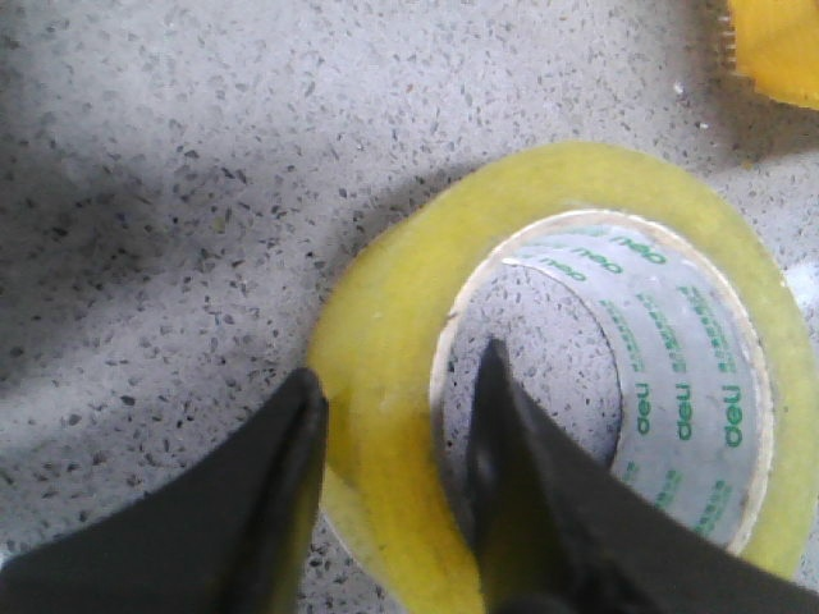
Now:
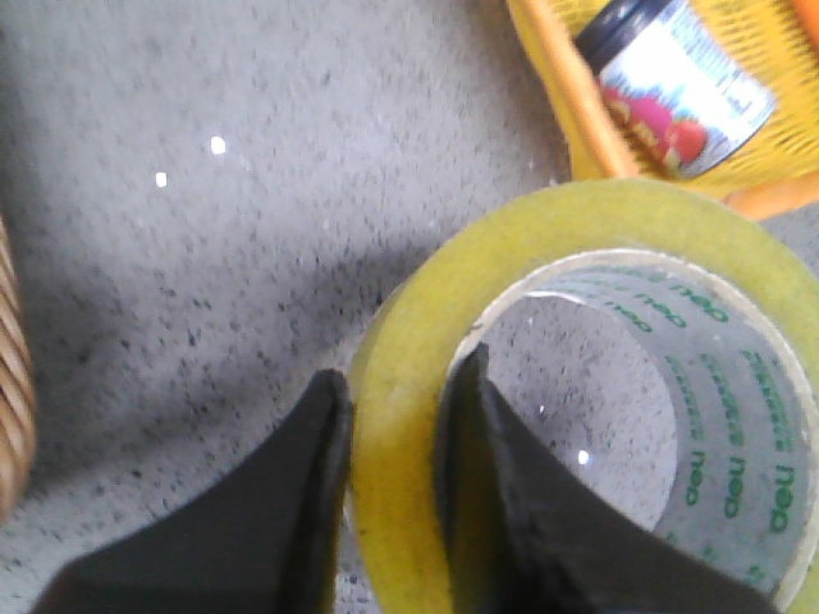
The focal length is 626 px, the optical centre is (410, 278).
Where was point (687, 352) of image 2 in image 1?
moved
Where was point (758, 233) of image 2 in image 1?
moved
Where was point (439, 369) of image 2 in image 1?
moved
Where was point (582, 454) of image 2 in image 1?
hidden
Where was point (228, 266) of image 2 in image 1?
[274, 127]
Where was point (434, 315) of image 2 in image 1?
moved
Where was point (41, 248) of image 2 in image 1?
[8, 67]
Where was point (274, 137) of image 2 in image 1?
out of view
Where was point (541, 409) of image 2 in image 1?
hidden
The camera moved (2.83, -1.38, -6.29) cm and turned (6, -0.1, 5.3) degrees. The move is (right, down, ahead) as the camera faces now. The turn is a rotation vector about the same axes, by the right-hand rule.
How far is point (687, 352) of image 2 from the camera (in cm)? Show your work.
Match in image 1: it moved, so can't triangulate
Estimated depth ≈ 15.3 cm
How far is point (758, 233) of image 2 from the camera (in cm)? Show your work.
Match in image 1: it moved, so can't triangulate
Estimated depth ≈ 12.7 cm
